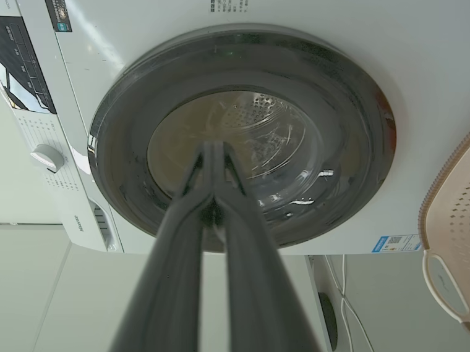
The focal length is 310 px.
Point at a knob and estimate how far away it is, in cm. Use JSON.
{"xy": [45, 154], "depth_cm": 52.9}
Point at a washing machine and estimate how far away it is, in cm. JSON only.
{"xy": [325, 50], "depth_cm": 36.8}
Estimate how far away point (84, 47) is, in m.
0.41
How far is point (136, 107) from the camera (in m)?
0.43
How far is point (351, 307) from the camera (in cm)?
116.3
